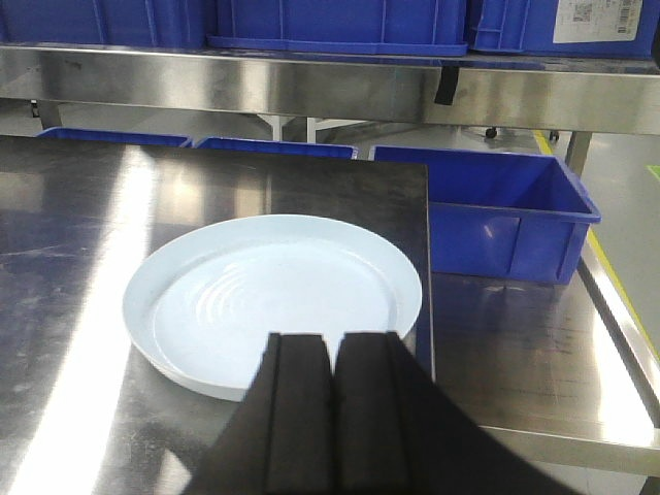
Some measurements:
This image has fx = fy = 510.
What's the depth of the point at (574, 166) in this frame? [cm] Around 116.9 centimetres
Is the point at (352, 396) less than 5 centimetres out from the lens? No
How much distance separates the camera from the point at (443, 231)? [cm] Around 108.3 centimetres
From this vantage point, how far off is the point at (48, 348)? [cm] Around 30.3 centimetres
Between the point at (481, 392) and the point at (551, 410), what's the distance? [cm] Around 10.3 centimetres
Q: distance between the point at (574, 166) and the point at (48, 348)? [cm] Around 114.5 centimetres
